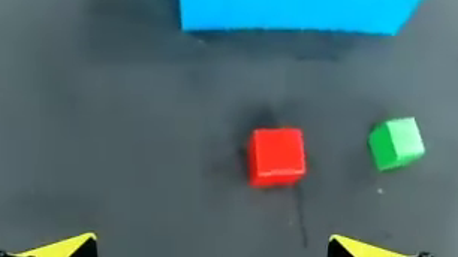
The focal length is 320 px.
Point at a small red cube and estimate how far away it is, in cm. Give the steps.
Location: (277, 150)
Edges: (249, 158), (304, 158)
Span in pixels = 304 - 249 = 55 px
Actual span ≈ 3.5 cm
Distance from the camera = focal length × actual span / span in pixels = 320 × 3.5 / 55 = 20.4 cm
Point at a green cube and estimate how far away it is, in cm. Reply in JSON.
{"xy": [397, 145], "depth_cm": 20.1}
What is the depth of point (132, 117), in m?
0.228
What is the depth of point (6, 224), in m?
0.181
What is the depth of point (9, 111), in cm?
22.1
